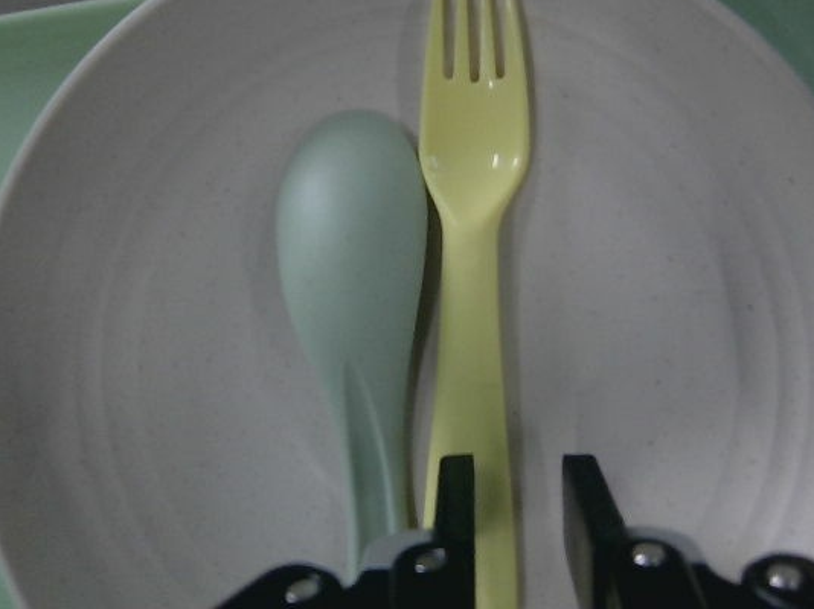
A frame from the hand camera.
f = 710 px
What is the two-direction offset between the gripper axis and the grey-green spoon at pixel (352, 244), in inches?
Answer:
left by 1.5 in and up by 2.3 in
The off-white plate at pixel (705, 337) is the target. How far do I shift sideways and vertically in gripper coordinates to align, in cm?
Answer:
right by 4.4 cm and up by 3.6 cm
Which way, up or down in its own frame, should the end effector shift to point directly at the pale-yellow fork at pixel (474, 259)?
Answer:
up
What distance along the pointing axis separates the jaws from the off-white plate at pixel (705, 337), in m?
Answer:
around 0.008 m
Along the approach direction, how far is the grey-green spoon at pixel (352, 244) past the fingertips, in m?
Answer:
around 0.006 m
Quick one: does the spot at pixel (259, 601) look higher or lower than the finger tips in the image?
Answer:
lower
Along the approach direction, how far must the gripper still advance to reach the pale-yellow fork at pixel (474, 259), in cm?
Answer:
around 1.0 cm
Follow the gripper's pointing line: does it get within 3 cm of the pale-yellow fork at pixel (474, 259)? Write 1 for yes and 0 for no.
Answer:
0
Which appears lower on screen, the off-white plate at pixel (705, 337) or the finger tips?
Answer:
the finger tips
